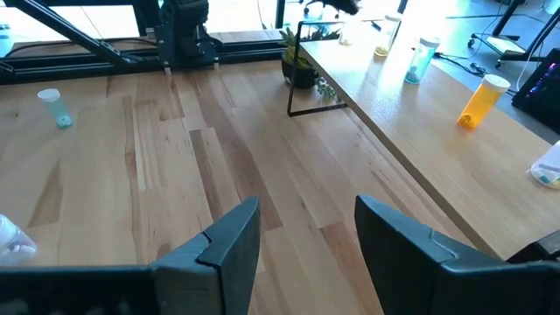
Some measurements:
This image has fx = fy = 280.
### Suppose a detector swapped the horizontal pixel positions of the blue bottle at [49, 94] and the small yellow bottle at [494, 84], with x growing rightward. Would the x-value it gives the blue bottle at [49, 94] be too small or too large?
too large

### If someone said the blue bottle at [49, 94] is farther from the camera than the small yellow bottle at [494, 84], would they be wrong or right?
right

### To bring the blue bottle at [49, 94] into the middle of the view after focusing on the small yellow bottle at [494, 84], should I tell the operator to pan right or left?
left

